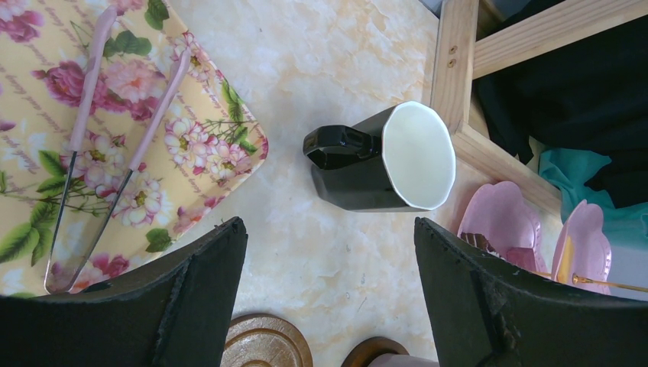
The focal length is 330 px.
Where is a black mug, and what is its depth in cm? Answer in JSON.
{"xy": [383, 167], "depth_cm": 22.7}
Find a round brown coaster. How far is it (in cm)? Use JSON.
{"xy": [266, 343], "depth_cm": 26.6}
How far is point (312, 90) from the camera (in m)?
0.334
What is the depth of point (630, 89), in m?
0.406
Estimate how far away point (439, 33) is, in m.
0.480
